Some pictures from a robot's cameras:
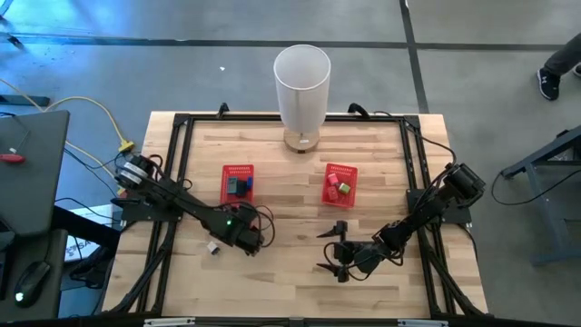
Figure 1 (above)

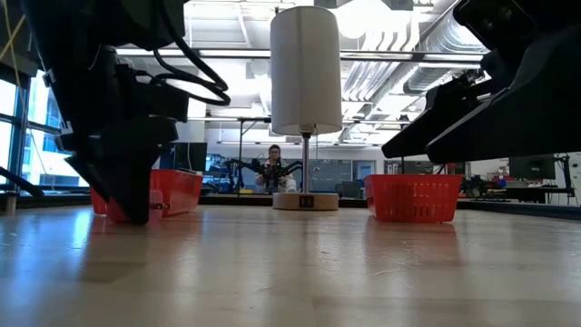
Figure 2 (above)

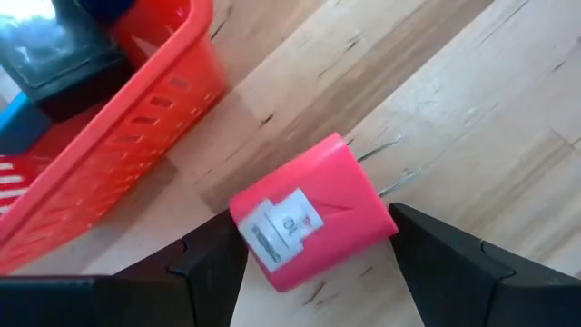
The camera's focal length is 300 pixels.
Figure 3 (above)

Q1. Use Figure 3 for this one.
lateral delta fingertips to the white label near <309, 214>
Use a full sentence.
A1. Seen from the wrist camera, the white label near <309, 214> is offset from the fingertips by 0.2 inches left.

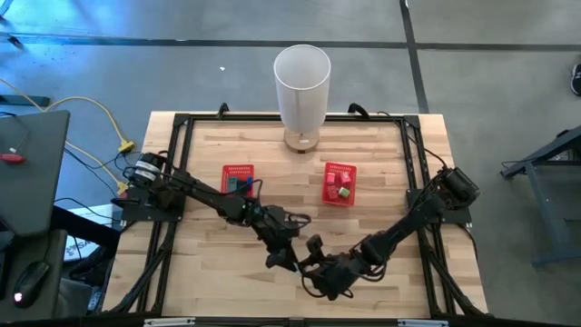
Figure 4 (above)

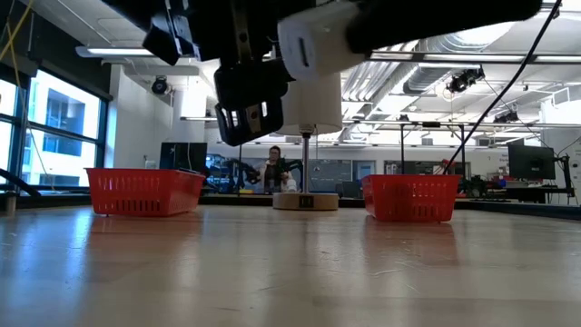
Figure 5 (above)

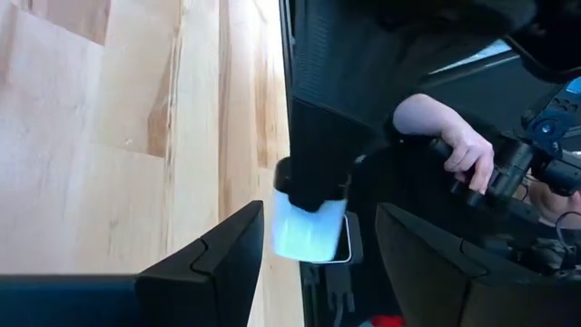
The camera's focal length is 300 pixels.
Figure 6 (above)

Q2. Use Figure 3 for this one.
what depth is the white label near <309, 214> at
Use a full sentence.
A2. The z-distance from the camera to the white label near <309, 214> is 3.0 inches.

